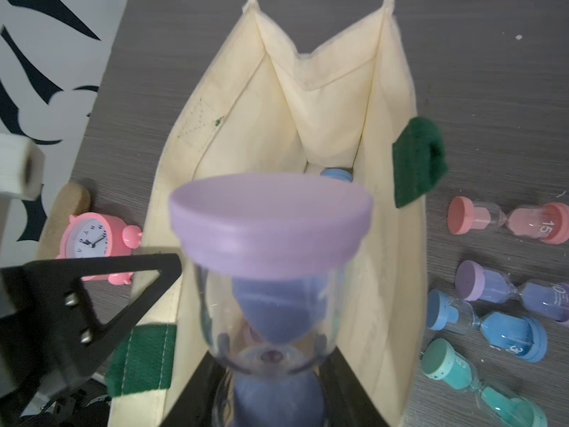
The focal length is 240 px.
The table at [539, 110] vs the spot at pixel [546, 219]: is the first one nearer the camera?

No

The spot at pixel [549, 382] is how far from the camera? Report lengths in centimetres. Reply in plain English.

The spot at pixel [549, 382] sits about 27.0 centimetres away.

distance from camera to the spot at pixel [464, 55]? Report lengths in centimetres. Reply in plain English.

Estimated at 34.6 centimetres.

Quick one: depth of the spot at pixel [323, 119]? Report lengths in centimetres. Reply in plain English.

20.8 centimetres from the camera.

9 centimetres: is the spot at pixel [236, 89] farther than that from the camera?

Yes

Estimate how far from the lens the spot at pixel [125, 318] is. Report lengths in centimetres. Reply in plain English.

About 14.0 centimetres from the camera.

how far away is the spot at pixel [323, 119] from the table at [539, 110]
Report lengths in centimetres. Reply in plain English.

31.9 centimetres or so.

